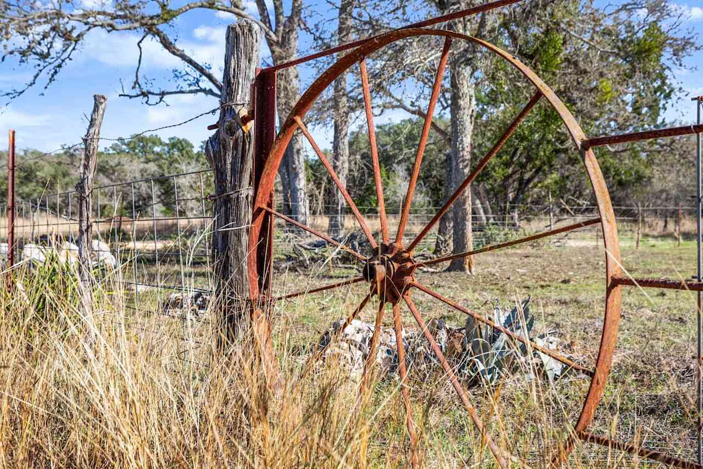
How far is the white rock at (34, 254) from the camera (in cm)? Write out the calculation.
Opposite edges: (21, 253), (45, 253)
Real size ~ 15.8 cm
Apparent size = 45 - 21 = 24 px
Focal length ~ 580 px
Depth = focal length * real size / apparent size = 580 * 15.8 / 24 = 381.8 cm
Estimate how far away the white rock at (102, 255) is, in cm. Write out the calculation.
Opposite edges: (92, 239), (116, 267)
Real size ~ 23.1 cm
Apparent size = sqrt((116 - 92)**2 + (267 - 239)**2) = 37 px
Depth = focal length * real size / apparent size = 580 * 23.1 / 37 = 362.1 cm
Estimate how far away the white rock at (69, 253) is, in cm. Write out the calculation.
Opposite edges: (70, 242), (70, 265)
Real size ~ 13.6 cm
Apparent size = 265 - 242 = 23 px
Depth = focal length * real size / apparent size = 580 * 13.6 / 23 = 343.0 cm
